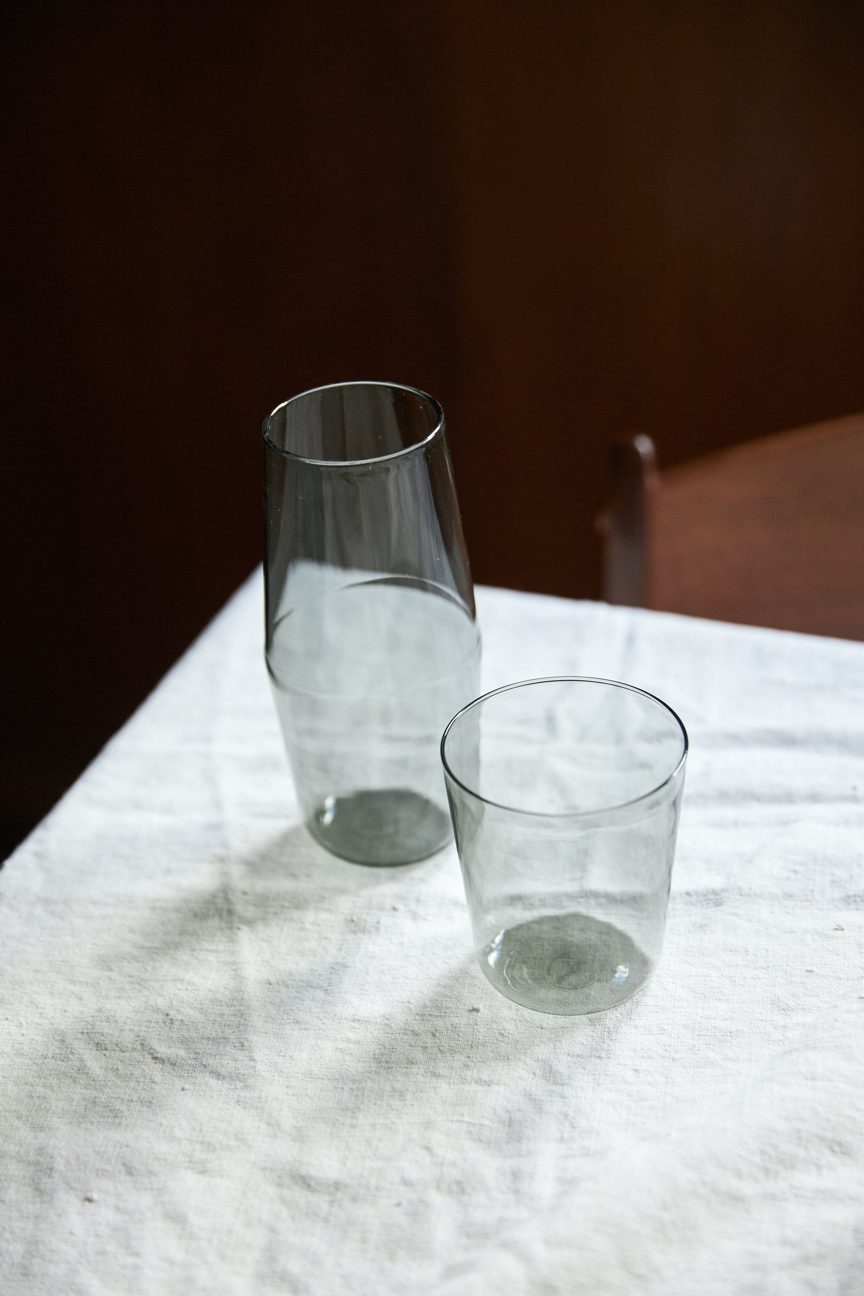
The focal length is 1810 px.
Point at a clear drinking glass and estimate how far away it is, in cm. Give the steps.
Position in the image: (368, 612)
Endpoints: (356, 383), (380, 861)
Size in pixels = √((380 - 356)² + (861 - 383)²) = 479 px
Real size ≈ 18.2 cm
Depth = focal length · real size / size in pixels = 1810 · 18.2 / 479 = 68.8 cm
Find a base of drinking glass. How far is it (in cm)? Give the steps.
Position in the image: (565, 964)
Endpoints: (479, 959), (653, 969)
Size in pixels = √((653 - 479)² + (969 - 959)²) = 174 px
Real size ≈ 6.0 cm
Depth = focal length · real size / size in pixels = 1810 · 6.0 / 174 = 62.4 cm
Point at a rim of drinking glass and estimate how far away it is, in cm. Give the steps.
Position in the image: (567, 681)
Endpoints: (441, 751), (689, 743)
Size in pixels = √((689 - 441)² + (751 - 743)²) = 248 px
Real size ≈ 9.1 cm
Depth = focal length · real size / size in pixels = 1810 · 9.1 / 248 = 66.4 cm
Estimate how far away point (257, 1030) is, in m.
0.627
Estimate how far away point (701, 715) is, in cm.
76.4
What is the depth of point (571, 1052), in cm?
60.8
